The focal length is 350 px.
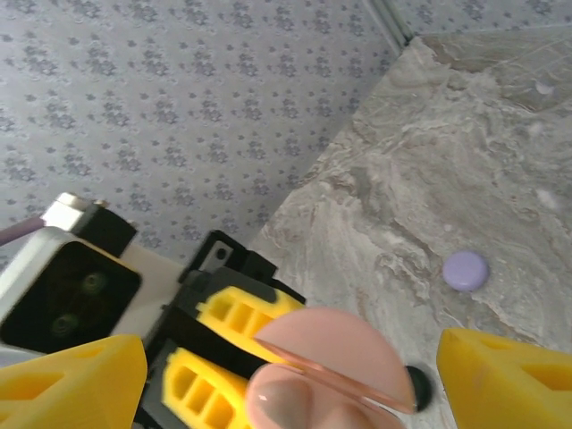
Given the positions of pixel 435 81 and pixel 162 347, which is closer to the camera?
pixel 162 347

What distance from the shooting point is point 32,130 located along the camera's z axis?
582 mm

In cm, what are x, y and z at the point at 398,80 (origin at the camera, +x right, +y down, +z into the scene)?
(22.8, -27.6, 71.5)

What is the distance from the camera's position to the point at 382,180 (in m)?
0.599

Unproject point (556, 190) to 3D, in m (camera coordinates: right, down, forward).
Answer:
(0.313, -0.028, 0.402)

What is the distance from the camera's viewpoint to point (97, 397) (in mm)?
73

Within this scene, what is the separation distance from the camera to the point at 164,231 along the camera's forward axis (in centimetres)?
74.8

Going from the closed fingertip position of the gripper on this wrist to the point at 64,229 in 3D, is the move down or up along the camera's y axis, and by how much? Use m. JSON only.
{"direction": "up", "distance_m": 0.029}

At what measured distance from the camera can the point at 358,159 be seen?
67.0 centimetres

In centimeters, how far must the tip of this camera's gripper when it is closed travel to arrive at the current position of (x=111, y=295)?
8.6

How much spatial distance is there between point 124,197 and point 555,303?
0.692 m

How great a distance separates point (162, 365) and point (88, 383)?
0.080m

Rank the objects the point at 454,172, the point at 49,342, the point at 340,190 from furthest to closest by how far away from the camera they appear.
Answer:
the point at 340,190
the point at 454,172
the point at 49,342

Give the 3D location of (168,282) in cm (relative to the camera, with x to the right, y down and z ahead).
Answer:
(-6.1, 3.5, 17.9)

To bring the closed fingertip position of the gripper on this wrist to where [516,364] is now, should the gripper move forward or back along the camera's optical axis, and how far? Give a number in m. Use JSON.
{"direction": "back", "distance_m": 0.024}

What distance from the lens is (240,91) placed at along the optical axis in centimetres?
70.7

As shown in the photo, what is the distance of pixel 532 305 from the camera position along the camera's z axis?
36.1 centimetres

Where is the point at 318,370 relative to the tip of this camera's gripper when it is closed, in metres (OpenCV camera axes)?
(0.008, 0.007, 0.002)

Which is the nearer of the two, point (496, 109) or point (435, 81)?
point (496, 109)

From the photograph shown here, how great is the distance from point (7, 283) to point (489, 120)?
584 millimetres

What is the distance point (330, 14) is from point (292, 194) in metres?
0.385

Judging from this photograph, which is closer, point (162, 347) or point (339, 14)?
point (162, 347)

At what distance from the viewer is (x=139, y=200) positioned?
0.701 meters

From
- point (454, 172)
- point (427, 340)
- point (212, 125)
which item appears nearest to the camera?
point (427, 340)

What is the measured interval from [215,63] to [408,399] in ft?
2.271

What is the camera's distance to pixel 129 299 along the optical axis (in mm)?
148

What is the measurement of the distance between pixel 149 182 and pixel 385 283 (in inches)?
19.23
